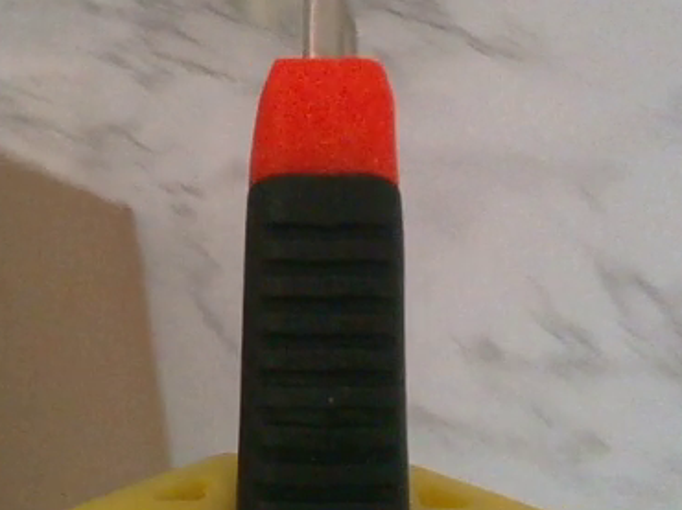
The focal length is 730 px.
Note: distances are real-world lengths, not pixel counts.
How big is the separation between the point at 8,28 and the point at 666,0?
9.05 inches

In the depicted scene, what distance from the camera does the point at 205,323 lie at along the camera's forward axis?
0.793ft

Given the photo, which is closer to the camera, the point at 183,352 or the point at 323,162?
the point at 323,162

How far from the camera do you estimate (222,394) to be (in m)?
0.24

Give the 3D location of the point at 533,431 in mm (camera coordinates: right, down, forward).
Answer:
(64, 58, 246)

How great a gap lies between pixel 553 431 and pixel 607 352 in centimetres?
3.2

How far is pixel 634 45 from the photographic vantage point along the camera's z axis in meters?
0.25

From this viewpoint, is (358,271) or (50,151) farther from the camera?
(50,151)

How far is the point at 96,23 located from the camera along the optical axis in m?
0.24

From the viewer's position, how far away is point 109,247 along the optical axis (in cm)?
22.2

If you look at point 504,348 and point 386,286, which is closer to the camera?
point 386,286

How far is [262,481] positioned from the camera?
5.7 centimetres

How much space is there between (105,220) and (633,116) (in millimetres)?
180

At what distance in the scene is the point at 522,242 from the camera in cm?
24.8

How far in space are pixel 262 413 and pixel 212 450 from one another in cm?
19.3

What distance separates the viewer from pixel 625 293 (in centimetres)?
24.9

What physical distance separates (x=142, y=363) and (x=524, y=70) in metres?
0.16

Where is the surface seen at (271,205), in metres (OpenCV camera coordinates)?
(-0.006, -0.004, 0.061)

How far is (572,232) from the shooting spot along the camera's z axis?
0.817ft

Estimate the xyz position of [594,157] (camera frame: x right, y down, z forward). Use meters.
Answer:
(0.087, -0.034, 0.250)
